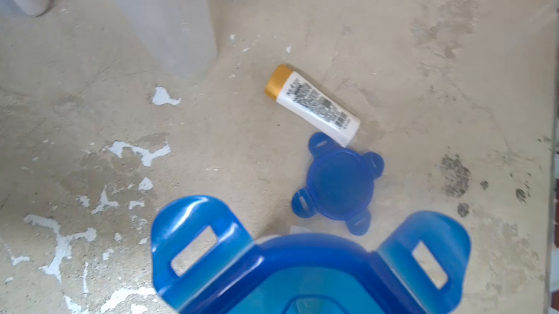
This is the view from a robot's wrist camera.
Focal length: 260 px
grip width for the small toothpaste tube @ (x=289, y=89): 3.6 centimetres.
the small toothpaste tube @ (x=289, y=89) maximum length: 11.8 centimetres.
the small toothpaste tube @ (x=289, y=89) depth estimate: 31.1 centimetres.
